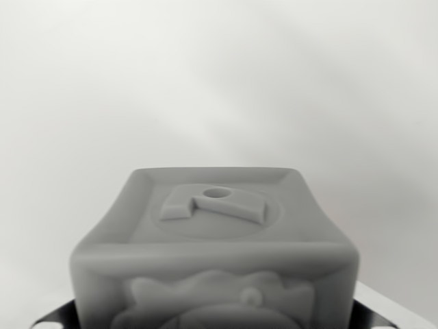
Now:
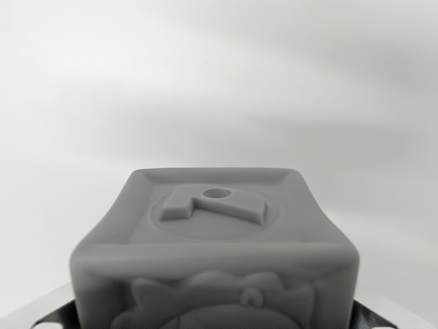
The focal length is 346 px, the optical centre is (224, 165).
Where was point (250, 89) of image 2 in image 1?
out of view
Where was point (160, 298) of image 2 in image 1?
moved
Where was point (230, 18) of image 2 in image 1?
out of view
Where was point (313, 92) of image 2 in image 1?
out of view
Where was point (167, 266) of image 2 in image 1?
moved
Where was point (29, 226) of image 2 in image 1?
out of view
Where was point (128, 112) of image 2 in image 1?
out of view
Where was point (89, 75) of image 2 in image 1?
out of view
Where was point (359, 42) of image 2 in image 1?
out of view
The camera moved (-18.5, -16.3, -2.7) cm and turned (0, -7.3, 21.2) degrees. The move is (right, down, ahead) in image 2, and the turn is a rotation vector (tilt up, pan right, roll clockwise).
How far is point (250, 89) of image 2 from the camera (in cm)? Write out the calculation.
In image 1: out of view, so can't triangulate
Depth ≈ 20.4 cm
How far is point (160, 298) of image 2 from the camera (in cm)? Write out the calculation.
In image 1: it moved, so can't triangulate
Depth ≈ 7.1 cm
